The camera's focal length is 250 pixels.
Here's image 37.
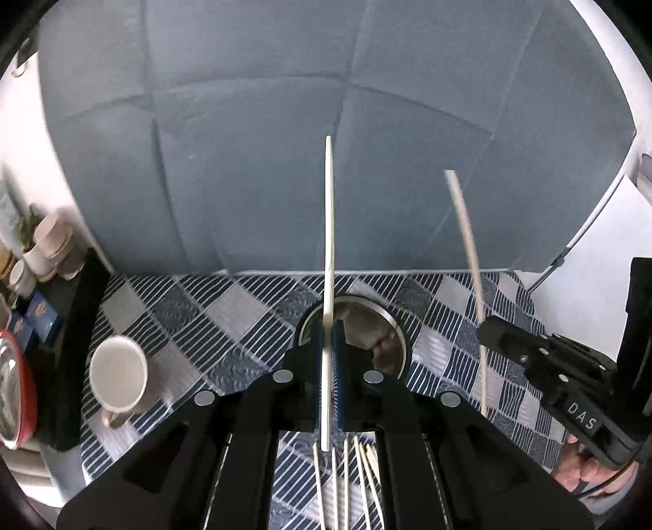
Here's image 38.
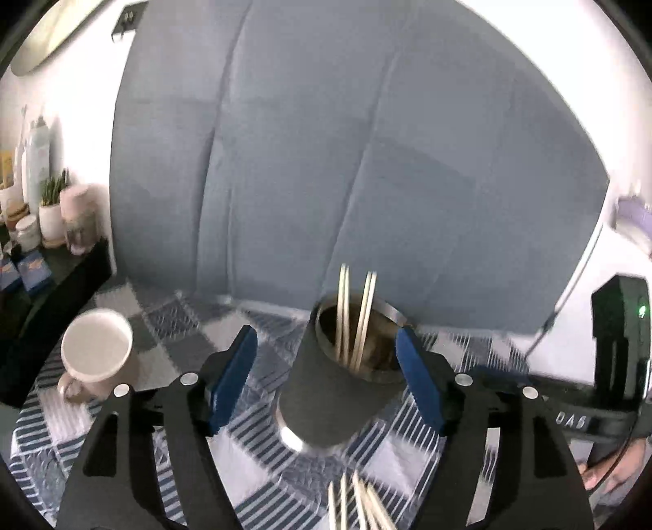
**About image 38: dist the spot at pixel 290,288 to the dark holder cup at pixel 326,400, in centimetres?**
23.9

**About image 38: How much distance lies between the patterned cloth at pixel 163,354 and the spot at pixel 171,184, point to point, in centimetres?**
23.8

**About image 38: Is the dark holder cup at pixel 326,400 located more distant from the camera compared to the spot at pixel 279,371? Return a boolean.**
false

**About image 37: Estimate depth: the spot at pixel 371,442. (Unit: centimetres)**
28.6

